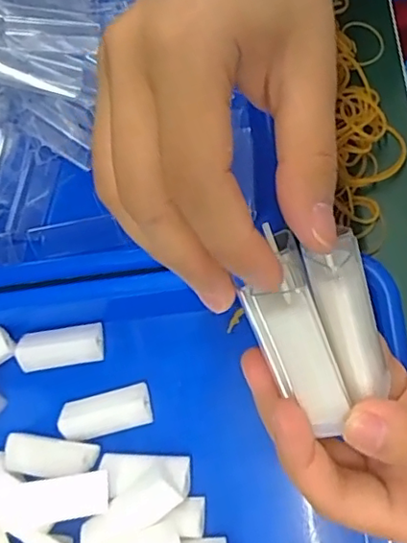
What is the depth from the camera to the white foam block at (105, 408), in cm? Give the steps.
Opposite edges: (57, 426), (150, 402)
Physical span parallel to the image plane ≈ 5.1 cm
Apparent span = sqrt((150 - 57)^2 + (426 - 402)^2) = 96 px
Focal length ≈ 580 px
Distance = focal length * physical span / apparent span = 580 * 5.1 / 96 = 30.8 cm
